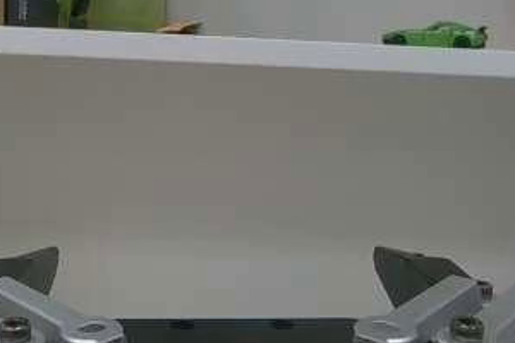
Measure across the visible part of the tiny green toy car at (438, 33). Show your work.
Physical size ≈ 7.2 cm
Endpoints: (392, 32), (486, 36)
Apparent size = √((486 − 392)² + (36 − 32)²) = 94 px
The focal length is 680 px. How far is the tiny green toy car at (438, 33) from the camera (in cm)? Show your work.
Depth = focal length × physical size / apparent size = 680 × 7.2 / 94 = 52.1 cm
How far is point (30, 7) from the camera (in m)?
0.50
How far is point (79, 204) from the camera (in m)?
0.70
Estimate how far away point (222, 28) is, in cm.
69.0
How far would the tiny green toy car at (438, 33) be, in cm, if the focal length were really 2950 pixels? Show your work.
Depth = focal length × physical size / apparent size = 2950 × 7.2 / 94 = 226.0 cm
